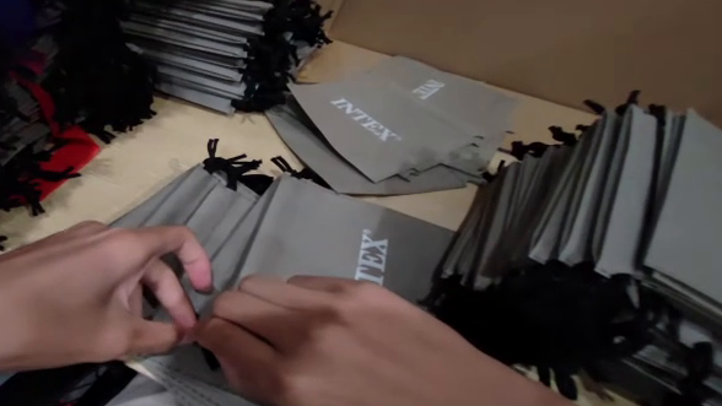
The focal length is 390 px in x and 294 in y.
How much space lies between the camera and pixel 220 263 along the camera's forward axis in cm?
24.7

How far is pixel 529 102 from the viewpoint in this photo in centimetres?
60.3

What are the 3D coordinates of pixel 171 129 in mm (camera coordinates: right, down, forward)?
(-176, -98, 346)

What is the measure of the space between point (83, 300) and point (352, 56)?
538mm

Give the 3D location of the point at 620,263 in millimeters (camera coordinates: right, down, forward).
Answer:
(110, 38, 234)

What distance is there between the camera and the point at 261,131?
0.39m

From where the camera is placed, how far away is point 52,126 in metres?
0.23

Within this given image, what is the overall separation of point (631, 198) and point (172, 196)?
0.26m

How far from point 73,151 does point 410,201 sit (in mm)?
302

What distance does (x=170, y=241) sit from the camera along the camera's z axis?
175 mm

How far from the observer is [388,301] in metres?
0.18

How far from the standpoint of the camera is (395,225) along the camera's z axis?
347mm

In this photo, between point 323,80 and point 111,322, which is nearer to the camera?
point 111,322

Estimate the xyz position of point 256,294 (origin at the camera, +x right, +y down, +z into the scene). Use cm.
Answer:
(-4.8, 5.9, 18.3)

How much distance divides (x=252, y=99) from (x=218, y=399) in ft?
1.10

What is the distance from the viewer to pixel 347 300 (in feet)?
0.58

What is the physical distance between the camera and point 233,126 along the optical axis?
1.260 feet

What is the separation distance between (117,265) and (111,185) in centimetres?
17.3

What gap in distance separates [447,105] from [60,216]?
452 millimetres
